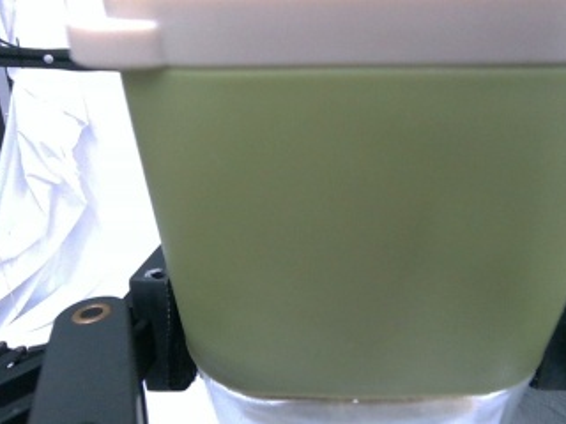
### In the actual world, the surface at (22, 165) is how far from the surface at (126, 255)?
0.51 meters

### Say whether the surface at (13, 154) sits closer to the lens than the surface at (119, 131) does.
Yes

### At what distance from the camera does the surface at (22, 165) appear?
1.38 meters

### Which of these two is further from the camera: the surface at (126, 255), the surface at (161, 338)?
The surface at (126, 255)

